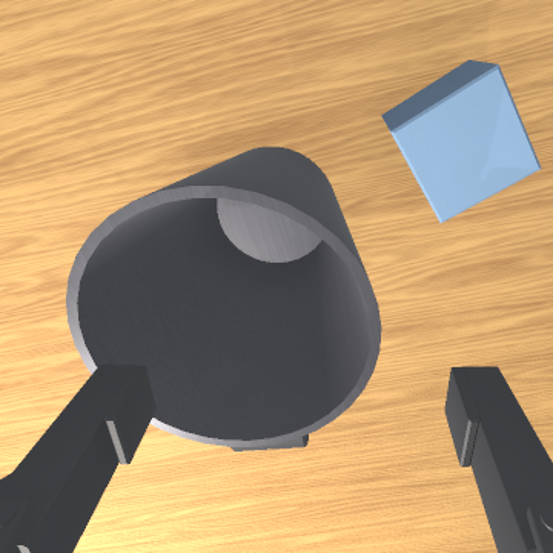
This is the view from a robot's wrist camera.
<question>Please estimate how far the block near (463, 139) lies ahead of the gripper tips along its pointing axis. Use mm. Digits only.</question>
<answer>80</answer>
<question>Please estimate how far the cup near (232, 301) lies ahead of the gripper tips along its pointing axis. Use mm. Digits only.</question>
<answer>80</answer>
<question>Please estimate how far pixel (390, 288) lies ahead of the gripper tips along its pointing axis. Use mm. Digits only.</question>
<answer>122</answer>
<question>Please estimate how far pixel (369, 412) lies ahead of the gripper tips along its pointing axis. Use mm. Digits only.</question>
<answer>121</answer>
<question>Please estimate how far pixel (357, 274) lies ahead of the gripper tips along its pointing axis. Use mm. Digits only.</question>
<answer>14</answer>
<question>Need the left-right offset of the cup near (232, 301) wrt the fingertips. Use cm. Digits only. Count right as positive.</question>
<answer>-3.7</answer>
